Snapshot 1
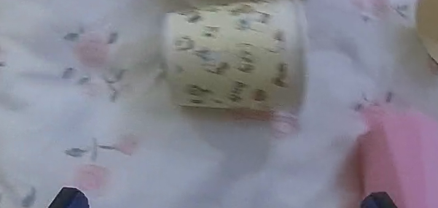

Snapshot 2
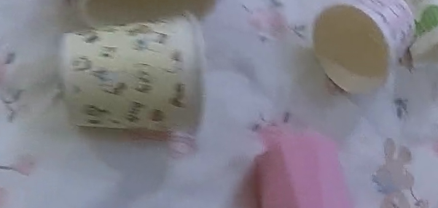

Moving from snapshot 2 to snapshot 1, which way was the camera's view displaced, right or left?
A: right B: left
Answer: B: left
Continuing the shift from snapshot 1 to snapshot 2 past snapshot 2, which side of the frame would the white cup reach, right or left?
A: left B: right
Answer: A: left
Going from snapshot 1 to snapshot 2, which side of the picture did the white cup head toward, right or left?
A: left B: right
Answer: A: left
